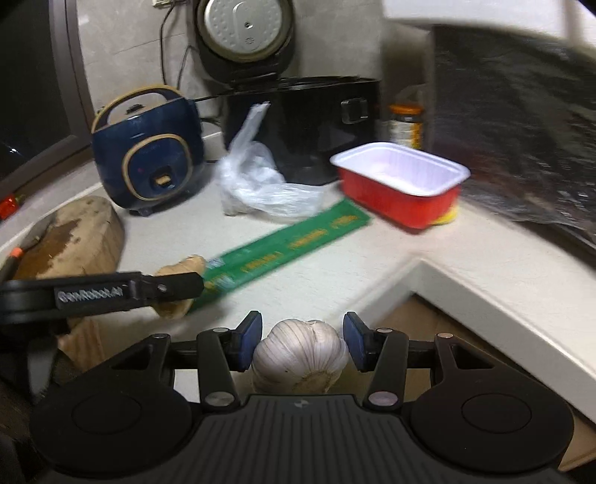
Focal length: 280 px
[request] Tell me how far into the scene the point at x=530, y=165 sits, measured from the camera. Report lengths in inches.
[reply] 10 inches
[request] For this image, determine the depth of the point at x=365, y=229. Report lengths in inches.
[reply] 14 inches
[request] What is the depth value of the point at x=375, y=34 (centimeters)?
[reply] 46 centimeters
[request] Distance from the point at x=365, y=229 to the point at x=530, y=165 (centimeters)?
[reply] 25 centimeters
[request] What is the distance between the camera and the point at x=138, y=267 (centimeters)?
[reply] 34 centimeters
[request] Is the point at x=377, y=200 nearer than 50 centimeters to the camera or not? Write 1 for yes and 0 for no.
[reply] 1
